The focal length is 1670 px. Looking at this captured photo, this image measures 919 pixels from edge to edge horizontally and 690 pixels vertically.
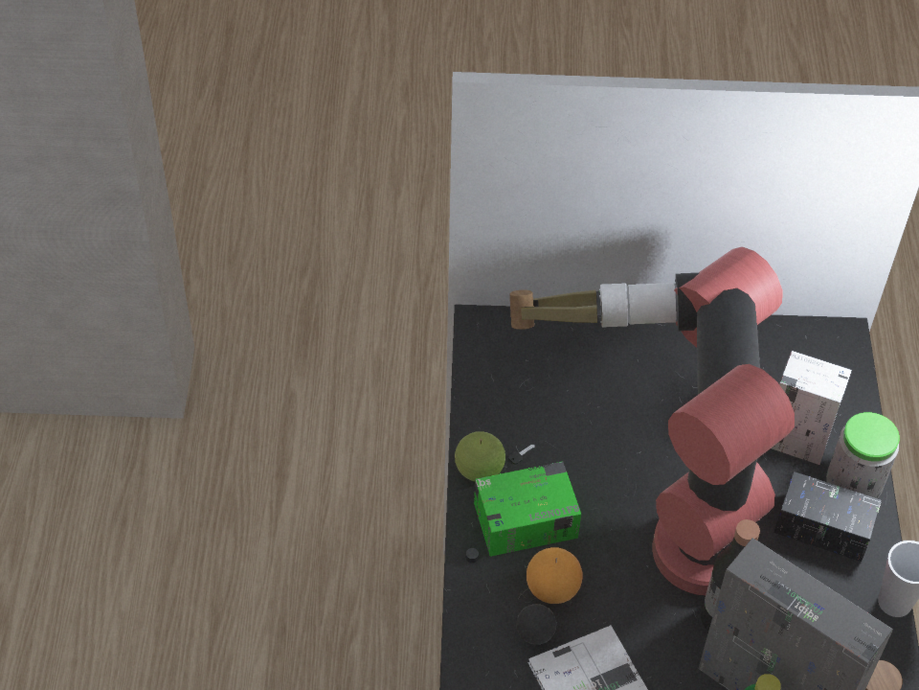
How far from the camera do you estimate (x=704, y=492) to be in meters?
2.202

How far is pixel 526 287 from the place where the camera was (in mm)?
2615

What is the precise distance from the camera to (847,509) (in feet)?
7.735

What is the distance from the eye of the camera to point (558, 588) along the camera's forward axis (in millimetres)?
2276

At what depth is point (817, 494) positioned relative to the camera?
2.371m

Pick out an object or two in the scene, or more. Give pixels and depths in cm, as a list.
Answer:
- cylinder [516,308]: 241.3 cm

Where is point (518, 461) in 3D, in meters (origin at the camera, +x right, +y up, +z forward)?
(0.087, -0.171, 2.467)

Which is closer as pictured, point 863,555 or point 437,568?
point 863,555

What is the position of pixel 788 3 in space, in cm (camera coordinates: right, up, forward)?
(83.9, 87.1, 427.4)

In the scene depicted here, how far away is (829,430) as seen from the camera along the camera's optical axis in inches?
94.79

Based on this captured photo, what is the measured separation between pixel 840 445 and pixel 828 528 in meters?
0.120

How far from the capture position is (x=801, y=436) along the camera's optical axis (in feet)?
8.013

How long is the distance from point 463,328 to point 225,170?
1.421 metres

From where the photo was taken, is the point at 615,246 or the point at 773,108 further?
the point at 615,246

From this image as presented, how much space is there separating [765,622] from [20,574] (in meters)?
1.670

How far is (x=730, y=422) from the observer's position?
81.87 inches

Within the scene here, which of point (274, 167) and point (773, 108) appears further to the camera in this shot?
point (274, 167)

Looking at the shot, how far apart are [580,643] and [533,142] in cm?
69.9
